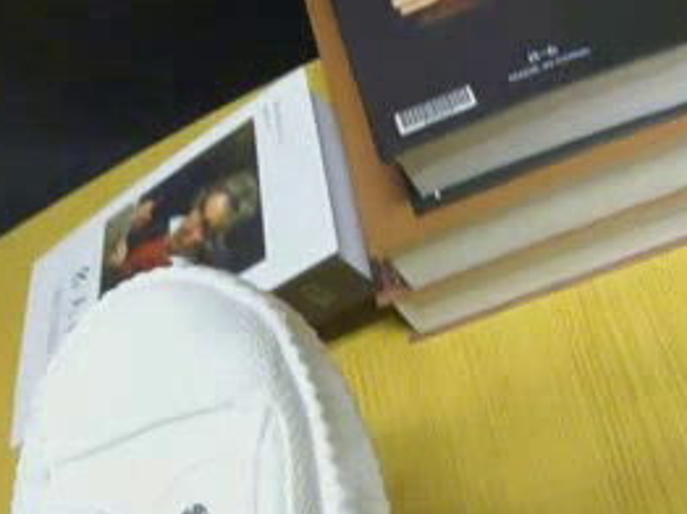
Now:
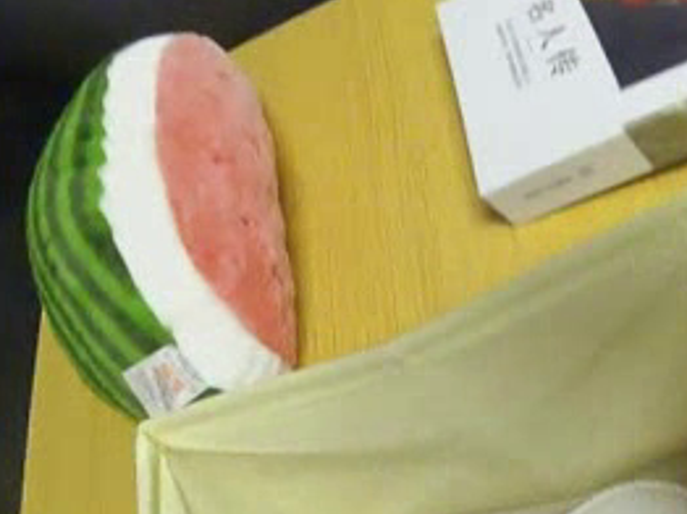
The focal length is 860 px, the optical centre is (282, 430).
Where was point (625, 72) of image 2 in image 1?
hidden
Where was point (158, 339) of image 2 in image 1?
out of view
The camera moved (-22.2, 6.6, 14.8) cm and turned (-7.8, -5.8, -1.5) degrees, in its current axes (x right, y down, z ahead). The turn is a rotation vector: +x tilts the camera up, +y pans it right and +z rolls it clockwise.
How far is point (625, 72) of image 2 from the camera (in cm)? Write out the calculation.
In image 1: hidden, so can't triangulate
Estimated depth ≈ 35.6 cm
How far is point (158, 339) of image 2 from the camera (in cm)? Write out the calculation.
In image 1: out of view, so can't triangulate
Estimated depth ≈ 43.0 cm
